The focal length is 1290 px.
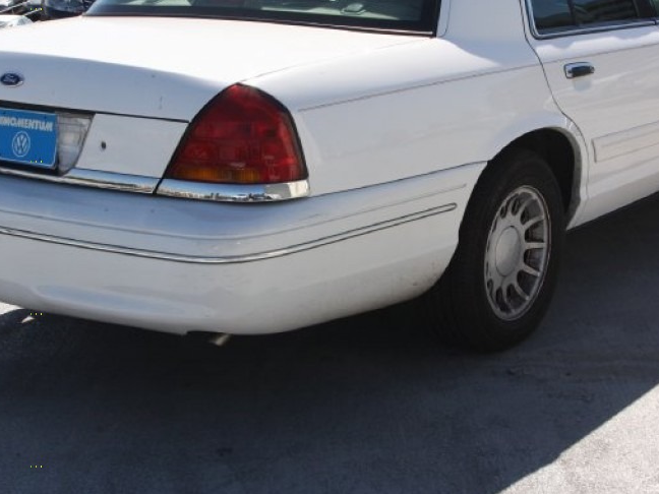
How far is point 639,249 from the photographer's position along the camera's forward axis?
5.81m

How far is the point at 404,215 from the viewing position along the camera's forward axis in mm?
3786

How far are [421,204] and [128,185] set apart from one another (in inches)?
34.7

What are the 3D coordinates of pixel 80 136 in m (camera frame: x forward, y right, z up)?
(3.63, -0.70, 0.31)

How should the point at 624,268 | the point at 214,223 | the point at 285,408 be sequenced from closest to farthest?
the point at 214,223 → the point at 285,408 → the point at 624,268

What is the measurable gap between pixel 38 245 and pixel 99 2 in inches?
58.1

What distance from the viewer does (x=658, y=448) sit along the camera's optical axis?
3.73 meters

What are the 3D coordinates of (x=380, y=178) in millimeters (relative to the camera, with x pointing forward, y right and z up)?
(3691, 148, 197)

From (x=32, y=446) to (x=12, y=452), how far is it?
6cm

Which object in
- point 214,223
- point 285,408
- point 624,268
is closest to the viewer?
point 214,223

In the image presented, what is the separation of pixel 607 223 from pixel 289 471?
10.4 ft

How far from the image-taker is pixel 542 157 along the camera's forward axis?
15.1 feet

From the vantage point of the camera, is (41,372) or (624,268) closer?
(41,372)

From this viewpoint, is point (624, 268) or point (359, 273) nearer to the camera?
point (359, 273)

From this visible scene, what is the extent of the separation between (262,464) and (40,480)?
0.61 metres

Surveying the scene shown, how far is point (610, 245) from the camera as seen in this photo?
231 inches

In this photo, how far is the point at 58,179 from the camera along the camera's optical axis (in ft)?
12.0

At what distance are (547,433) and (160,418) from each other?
3.85 feet

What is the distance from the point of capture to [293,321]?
3.64 meters

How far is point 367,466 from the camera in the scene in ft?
11.9

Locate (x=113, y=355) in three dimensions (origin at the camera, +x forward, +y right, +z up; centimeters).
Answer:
(451, -75, -38)

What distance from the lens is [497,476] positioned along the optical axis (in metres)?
3.56

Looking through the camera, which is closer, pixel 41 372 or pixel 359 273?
pixel 359 273
